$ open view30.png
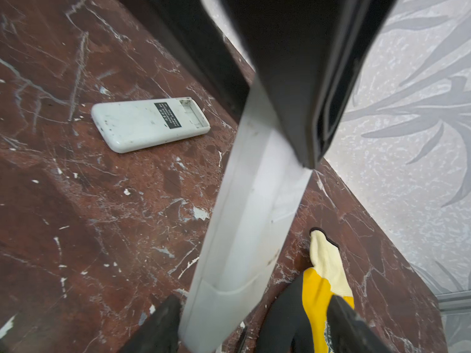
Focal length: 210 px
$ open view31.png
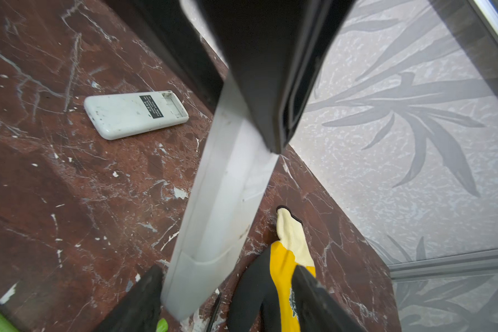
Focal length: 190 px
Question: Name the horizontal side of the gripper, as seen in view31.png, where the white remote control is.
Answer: Left

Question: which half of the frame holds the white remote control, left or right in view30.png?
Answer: Left

